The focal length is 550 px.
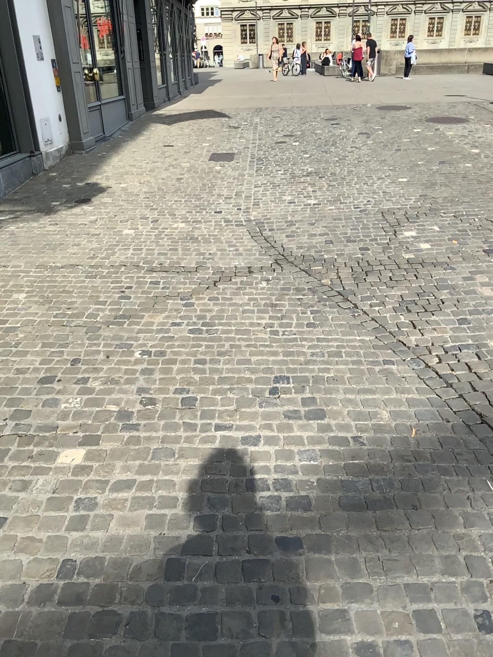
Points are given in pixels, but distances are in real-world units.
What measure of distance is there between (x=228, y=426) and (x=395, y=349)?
1182 millimetres

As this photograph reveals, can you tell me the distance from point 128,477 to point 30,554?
1.51 ft

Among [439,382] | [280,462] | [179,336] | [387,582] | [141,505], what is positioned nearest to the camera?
[387,582]

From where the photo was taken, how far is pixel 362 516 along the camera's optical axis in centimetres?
202

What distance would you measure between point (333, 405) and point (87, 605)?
56.1 inches

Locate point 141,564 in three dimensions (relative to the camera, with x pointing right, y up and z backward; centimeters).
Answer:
(-35, -81, -181)

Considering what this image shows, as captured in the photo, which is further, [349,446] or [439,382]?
[439,382]

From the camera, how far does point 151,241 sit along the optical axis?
4832mm

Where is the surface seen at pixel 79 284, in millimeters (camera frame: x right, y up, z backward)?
(-1210, 266, -3990)

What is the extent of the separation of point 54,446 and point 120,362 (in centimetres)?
74

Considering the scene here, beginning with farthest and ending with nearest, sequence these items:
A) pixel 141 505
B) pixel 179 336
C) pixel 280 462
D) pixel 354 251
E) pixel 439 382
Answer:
pixel 354 251
pixel 179 336
pixel 439 382
pixel 280 462
pixel 141 505

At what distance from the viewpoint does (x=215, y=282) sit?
4.05 m

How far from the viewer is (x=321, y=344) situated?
3.22m

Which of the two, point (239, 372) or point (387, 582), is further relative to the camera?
point (239, 372)

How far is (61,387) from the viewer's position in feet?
9.14

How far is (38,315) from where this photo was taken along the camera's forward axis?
3.54 m

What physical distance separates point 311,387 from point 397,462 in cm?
65

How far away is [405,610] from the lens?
168cm

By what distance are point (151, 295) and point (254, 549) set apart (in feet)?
7.55

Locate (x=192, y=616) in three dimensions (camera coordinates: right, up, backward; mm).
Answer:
(-159, -889, -1649)

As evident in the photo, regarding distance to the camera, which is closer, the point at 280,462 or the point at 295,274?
the point at 280,462

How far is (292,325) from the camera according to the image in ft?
11.3

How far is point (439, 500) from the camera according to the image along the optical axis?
2.09m
